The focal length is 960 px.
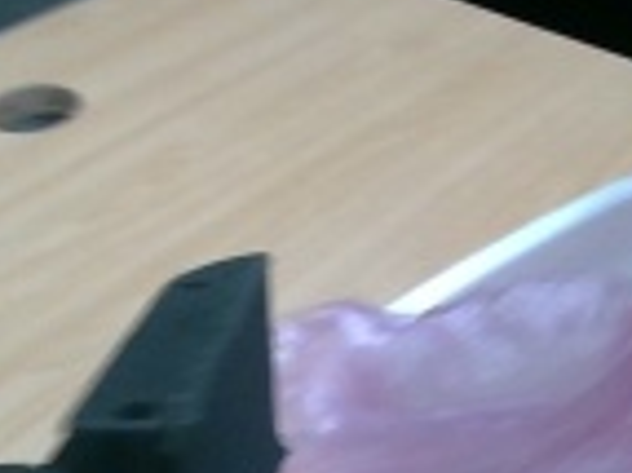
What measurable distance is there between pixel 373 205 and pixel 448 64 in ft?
0.469

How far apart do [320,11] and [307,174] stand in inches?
7.01

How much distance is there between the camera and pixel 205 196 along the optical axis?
1.526 feet

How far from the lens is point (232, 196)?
1.523ft

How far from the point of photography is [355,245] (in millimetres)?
430

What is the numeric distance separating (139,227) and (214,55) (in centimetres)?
16.2

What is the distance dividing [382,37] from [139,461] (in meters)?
0.529

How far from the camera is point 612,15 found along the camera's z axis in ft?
3.443

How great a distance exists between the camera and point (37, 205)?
46.4cm

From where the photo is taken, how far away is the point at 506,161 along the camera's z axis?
47.8 cm

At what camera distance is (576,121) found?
505 millimetres

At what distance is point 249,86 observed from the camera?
546 mm

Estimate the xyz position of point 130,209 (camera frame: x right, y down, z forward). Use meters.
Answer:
(-0.084, -0.011, 0.459)

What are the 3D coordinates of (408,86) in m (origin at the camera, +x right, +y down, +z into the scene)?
(0.053, -0.083, 0.541)

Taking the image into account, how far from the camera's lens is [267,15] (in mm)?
613

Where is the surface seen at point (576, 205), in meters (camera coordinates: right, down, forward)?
(0.052, -0.006, 0.186)
